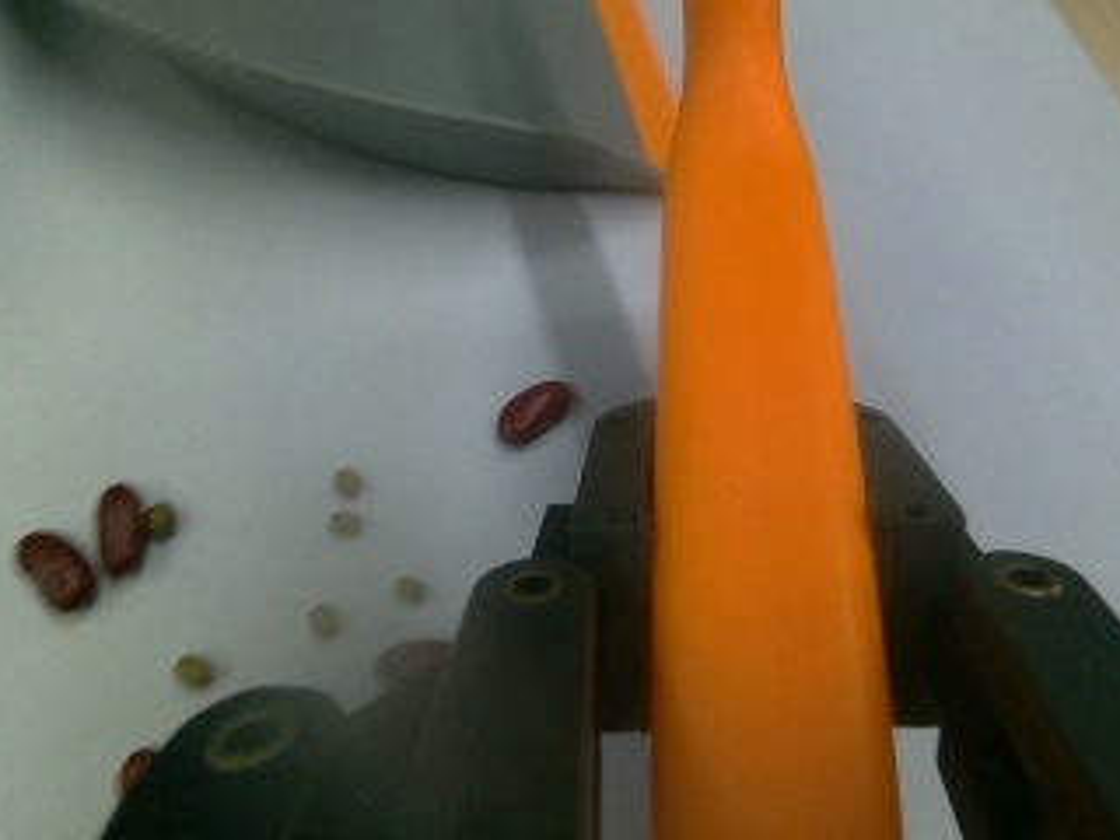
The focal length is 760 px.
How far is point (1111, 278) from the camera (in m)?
0.206
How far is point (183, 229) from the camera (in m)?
0.157
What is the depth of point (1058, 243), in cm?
21.0
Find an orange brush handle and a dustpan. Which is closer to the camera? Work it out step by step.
Orange brush handle: pixel (771, 736), depth ≈ 6.6 cm
Dustpan: pixel (505, 92), depth ≈ 19.1 cm
Comparison: 6.6 < 19.1
Answer: orange brush handle
